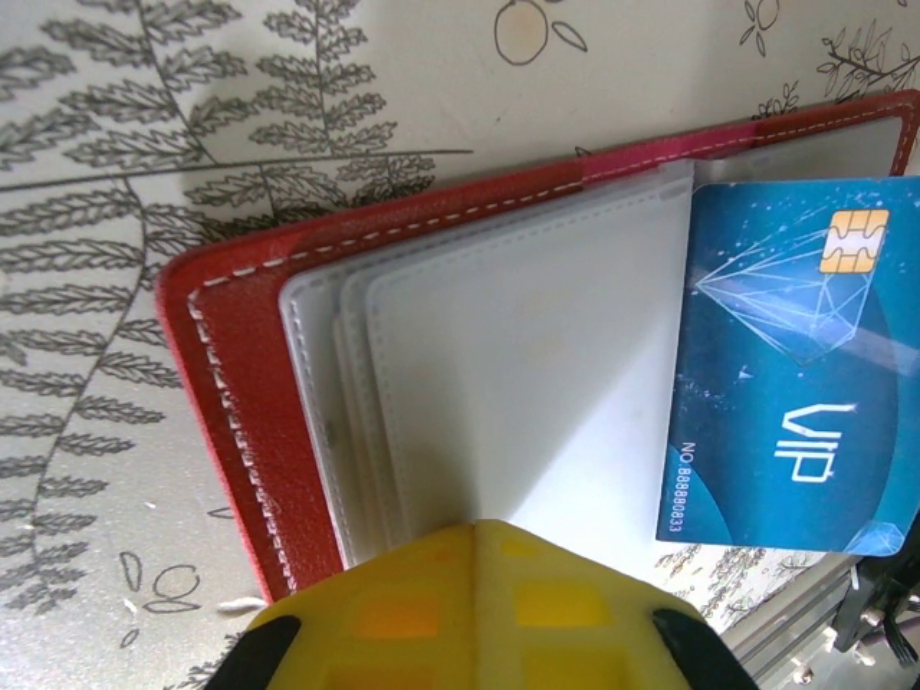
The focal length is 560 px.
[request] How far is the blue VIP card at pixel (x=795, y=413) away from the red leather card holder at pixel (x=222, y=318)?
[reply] Around 0.100 m
